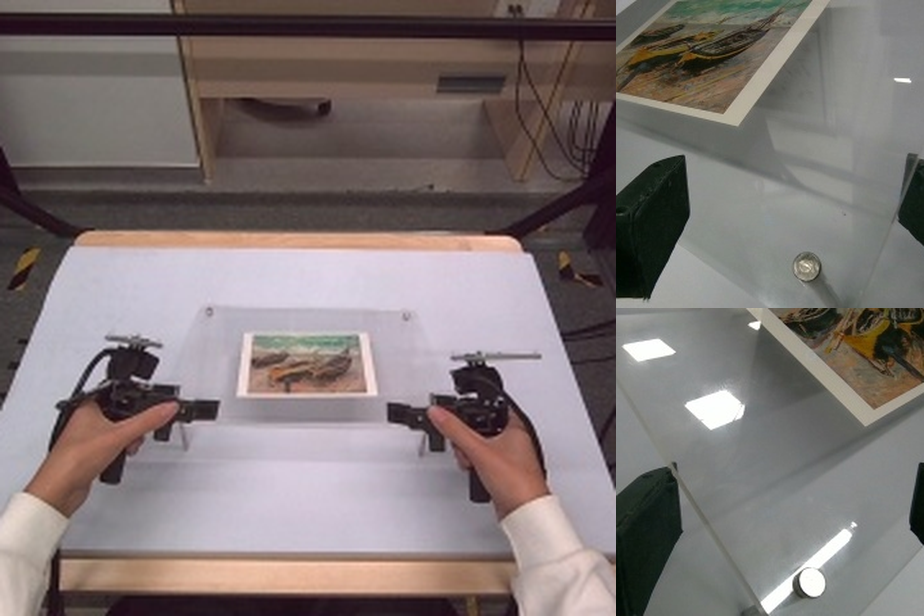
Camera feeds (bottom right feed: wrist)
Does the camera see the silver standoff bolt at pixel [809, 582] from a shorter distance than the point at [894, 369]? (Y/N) Y
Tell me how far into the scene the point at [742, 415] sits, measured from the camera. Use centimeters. I'd estimate 16.9 cm.
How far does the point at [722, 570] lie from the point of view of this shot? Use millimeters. About 134 mm from the camera.
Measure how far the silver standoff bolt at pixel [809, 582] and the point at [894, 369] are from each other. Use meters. About 0.130 m.
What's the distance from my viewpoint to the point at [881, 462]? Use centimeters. Approximately 20.0 cm.
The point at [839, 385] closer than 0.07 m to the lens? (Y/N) N
